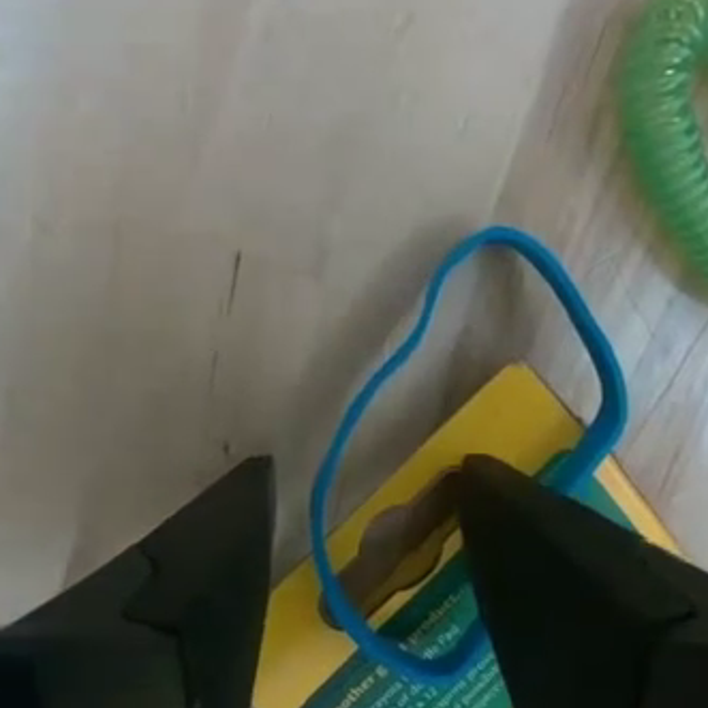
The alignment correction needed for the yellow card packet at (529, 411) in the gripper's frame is 23 millimetres to the right and 13 millimetres up.
